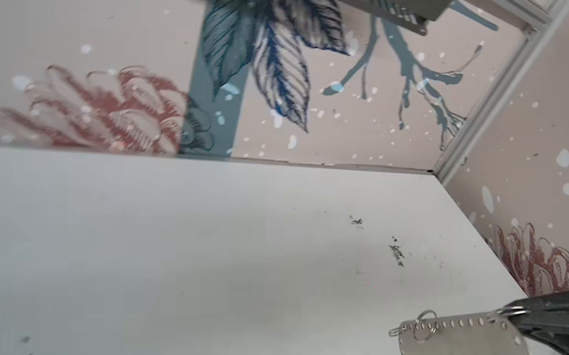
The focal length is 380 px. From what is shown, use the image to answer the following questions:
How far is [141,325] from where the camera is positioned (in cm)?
44.0

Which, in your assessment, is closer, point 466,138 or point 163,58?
point 163,58

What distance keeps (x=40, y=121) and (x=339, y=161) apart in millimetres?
505

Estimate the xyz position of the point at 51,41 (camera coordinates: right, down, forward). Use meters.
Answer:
(-0.271, -0.153, 0.547)

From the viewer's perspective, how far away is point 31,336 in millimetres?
406

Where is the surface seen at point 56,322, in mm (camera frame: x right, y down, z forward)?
(-211, 132, 421)

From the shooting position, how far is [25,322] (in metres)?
0.414

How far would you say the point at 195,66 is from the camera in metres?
0.618

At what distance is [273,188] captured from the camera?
0.679m

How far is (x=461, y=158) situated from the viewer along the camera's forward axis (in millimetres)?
923

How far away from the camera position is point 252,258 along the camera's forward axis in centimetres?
55.0

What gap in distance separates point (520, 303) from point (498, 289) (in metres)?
0.606

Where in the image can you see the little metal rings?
(424, 323)

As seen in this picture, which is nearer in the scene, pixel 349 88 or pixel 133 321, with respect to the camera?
pixel 133 321

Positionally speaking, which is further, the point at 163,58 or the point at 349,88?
the point at 349,88

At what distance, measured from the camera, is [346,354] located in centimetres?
47.7

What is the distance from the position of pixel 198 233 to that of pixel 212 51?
0.834 ft

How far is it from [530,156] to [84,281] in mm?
824
